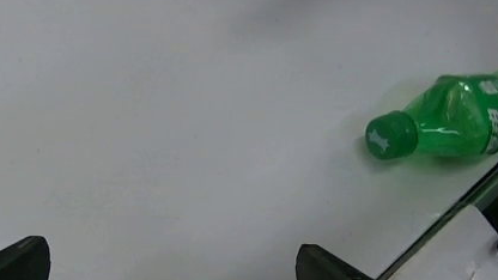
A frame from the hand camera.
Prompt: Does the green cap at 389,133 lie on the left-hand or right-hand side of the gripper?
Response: right

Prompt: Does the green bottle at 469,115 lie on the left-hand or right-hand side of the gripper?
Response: right

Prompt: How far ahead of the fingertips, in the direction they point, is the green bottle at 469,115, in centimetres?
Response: 16.1 centimetres

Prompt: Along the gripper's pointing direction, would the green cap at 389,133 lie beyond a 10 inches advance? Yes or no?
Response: no

